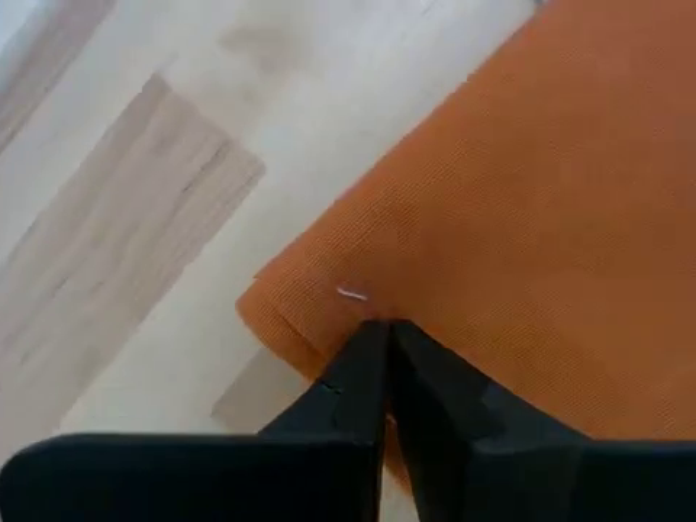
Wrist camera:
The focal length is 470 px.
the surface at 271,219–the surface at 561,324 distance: 0.073 m
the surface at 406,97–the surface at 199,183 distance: 0.058 m
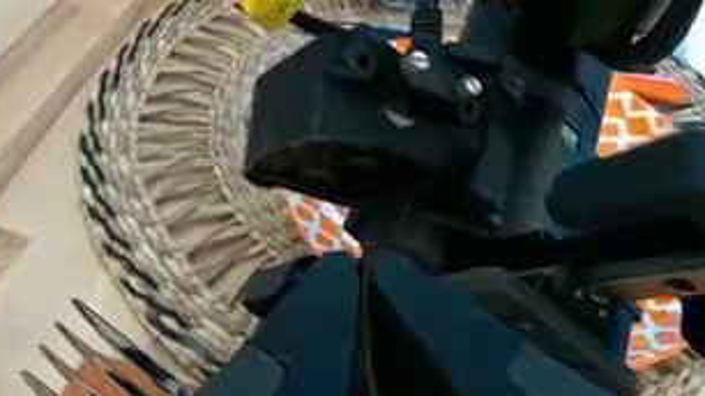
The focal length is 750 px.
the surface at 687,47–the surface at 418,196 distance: 0.393 m
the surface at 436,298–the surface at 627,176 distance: 0.097 m
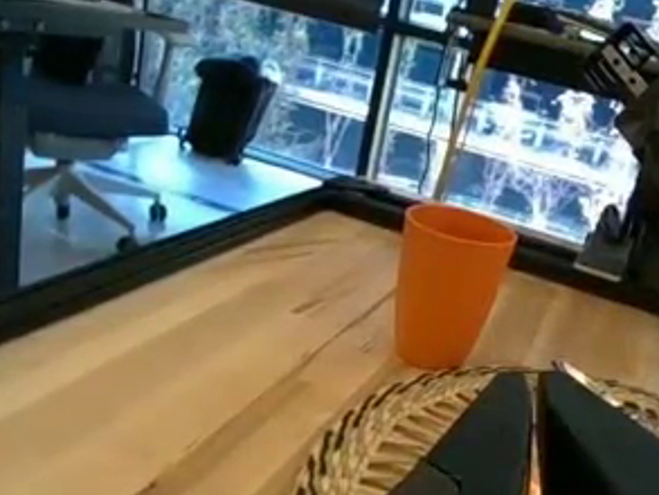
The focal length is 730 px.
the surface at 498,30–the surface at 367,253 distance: 0.524 m
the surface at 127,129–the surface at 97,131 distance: 0.114 m
